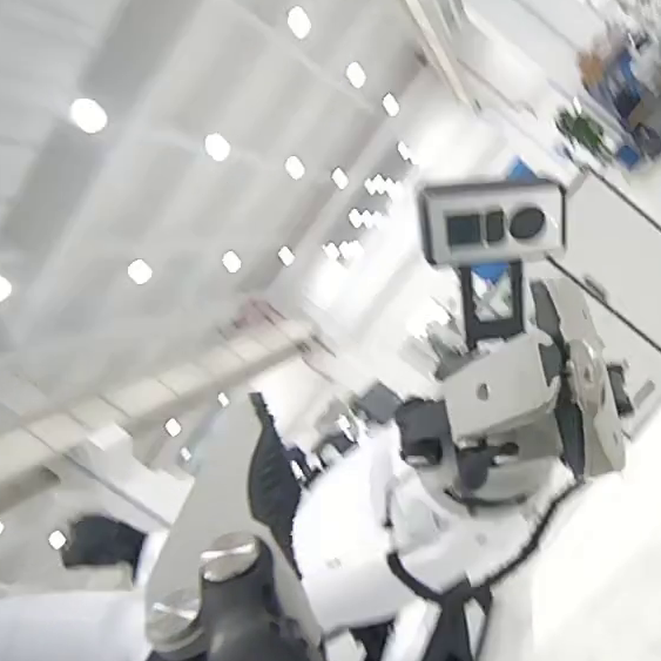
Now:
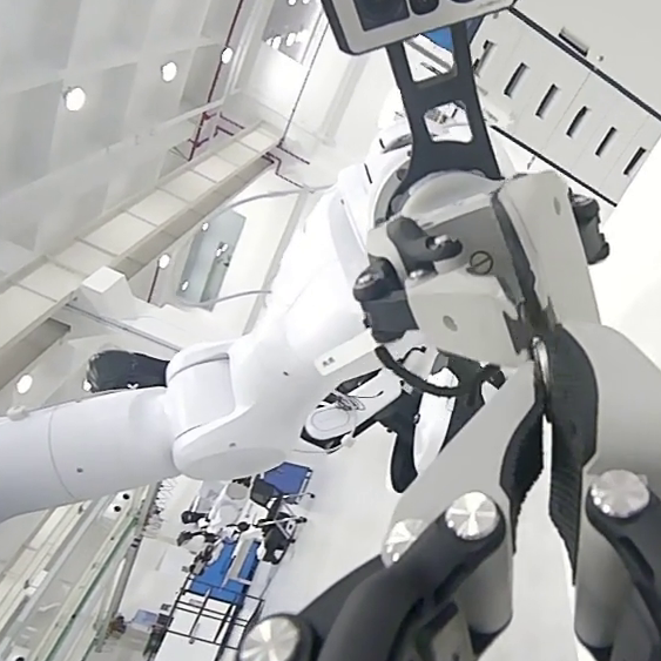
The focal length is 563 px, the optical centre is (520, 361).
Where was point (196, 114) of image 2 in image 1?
[245, 300]
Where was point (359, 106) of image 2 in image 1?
[393, 313]
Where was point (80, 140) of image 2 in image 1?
[132, 306]
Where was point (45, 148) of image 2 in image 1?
[99, 307]
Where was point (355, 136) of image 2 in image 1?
[385, 338]
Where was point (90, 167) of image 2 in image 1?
[135, 330]
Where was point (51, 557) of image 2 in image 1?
out of view
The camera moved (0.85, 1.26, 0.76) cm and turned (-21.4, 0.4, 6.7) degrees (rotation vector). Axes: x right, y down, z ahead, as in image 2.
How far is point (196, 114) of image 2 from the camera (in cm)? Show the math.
Match in image 1: (245, 300)
Lens distortion: too large to triangulate
Depth ≈ 557.9 cm
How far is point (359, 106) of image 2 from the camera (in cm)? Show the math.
Match in image 1: (393, 313)
Lens distortion: small
Without the rotation = (393, 313) rotated by (21.4, -0.4, -6.7) degrees = (357, 101)
Shift in y = 101 - 106 = -5 px, too small to triangulate
Depth ≈ 580.4 cm
